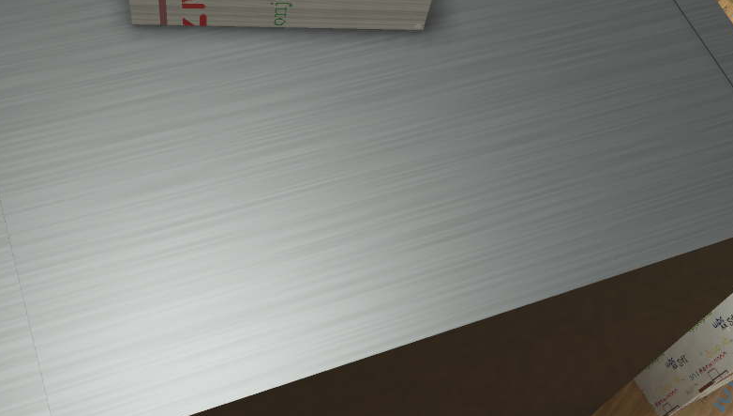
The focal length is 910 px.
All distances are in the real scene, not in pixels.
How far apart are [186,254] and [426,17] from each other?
4.11 inches

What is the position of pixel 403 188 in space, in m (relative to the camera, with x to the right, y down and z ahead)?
(0.010, -0.005, 0.241)

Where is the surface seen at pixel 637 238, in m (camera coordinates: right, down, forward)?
(0.072, 0.008, 0.244)

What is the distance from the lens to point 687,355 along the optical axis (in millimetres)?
528

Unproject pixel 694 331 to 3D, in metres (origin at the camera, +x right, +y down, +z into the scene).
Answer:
(0.185, 0.070, 0.515)

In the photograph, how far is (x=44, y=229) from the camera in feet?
0.724

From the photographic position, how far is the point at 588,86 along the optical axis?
268 millimetres

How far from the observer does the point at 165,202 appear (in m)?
0.229

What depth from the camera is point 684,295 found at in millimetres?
287

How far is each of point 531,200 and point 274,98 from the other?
0.075 meters

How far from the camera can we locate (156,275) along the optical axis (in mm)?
219

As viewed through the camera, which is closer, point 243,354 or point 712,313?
point 243,354

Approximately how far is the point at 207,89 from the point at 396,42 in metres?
0.057

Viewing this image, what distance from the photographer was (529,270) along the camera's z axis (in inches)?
9.21

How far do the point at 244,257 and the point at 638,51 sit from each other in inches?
5.45

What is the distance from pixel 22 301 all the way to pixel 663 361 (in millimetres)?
434

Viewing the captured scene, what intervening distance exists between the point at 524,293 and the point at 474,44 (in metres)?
0.080

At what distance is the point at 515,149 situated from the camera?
0.829 feet

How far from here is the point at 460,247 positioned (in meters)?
0.235
